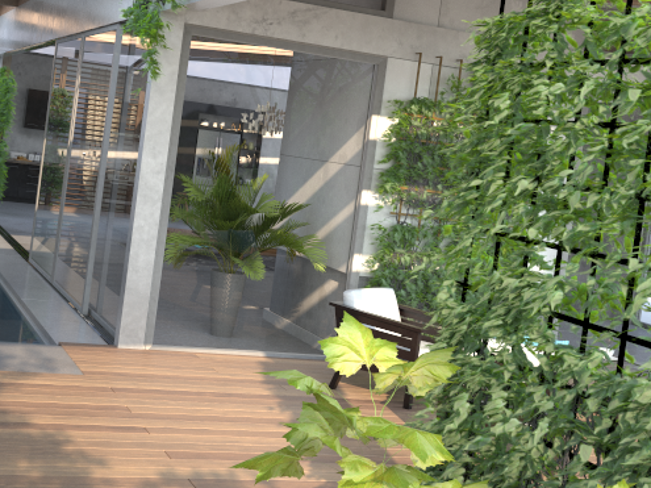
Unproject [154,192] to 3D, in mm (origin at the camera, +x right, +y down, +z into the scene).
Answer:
(-1372, -413, 9320)

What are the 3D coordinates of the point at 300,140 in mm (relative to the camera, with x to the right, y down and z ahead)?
(-211, -877, 9795)

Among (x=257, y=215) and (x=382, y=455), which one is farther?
(x=257, y=215)

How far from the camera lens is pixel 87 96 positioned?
11746 mm

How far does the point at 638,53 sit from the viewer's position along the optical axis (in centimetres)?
348

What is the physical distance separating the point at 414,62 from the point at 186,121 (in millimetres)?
2106

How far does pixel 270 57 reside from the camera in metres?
9.60

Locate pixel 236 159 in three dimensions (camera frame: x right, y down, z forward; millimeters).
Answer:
(-740, -697, 9602)

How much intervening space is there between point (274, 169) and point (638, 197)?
6.31 m

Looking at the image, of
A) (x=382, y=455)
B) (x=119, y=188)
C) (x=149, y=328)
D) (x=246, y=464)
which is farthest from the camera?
(x=119, y=188)

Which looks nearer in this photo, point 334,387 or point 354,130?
point 334,387

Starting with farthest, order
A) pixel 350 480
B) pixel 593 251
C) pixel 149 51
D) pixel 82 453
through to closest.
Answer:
1. pixel 149 51
2. pixel 82 453
3. pixel 593 251
4. pixel 350 480

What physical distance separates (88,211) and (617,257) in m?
8.30

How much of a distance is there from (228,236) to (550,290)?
19.8 feet

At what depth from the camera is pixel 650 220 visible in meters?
3.52

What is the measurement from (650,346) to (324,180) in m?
6.54

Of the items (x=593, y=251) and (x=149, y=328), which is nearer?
(x=593, y=251)

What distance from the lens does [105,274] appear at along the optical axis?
10.5 metres

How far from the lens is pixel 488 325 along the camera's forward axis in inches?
160

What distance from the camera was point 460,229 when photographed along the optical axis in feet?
15.3

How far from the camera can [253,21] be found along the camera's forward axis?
9449 mm

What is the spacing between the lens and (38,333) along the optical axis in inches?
394

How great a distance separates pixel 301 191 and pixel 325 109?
0.72 meters
